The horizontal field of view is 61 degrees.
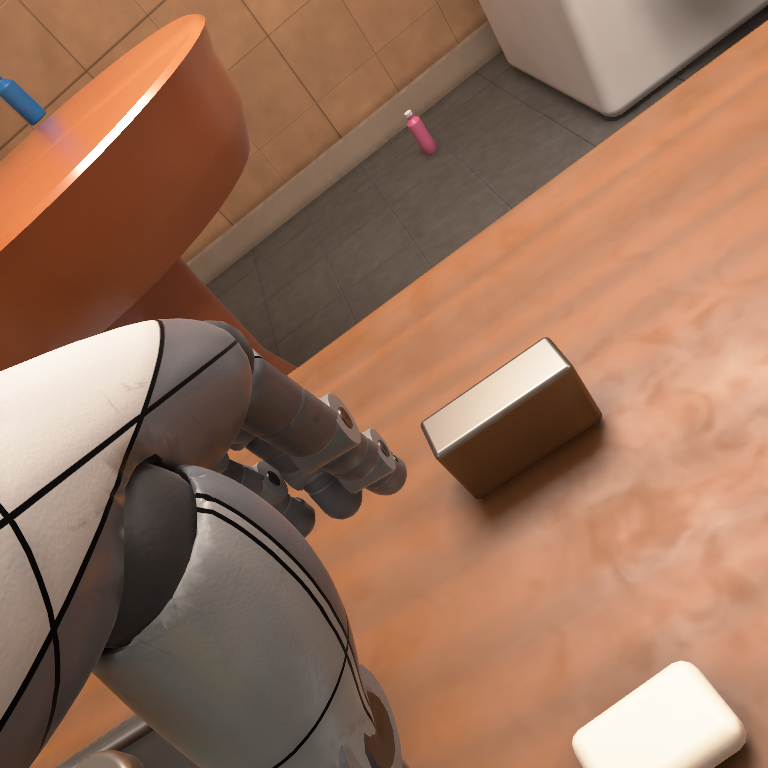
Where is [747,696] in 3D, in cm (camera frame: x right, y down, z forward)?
(16.4, 14.1, 29.4)

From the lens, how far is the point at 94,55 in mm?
2342

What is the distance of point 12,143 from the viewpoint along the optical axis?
2440 millimetres

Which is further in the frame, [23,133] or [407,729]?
[23,133]

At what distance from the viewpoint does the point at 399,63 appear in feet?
8.630

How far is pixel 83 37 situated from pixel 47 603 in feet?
9.058

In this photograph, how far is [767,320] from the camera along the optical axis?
396 mm

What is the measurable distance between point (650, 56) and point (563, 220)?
5.358 ft

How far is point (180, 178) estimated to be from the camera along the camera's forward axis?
1.119 meters

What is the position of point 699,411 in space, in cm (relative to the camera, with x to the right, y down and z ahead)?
(18.7, 1.6, 38.6)

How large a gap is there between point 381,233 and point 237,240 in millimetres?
819

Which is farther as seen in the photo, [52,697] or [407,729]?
[407,729]

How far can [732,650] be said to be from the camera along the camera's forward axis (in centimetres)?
30.7

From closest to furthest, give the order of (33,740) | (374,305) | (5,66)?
(33,740), (374,305), (5,66)

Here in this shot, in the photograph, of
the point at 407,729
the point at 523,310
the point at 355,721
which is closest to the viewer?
the point at 355,721

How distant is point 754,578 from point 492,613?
0.140 m

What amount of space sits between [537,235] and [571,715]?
38.1 cm

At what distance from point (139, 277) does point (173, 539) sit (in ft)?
3.817

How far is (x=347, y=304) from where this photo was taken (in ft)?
7.195

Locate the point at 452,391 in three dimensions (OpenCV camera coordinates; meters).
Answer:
(0.054, 0.006, 0.511)

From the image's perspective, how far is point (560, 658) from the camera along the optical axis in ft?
1.142

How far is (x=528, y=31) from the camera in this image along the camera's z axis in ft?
6.840

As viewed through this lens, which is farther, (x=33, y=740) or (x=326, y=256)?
(x=326, y=256)
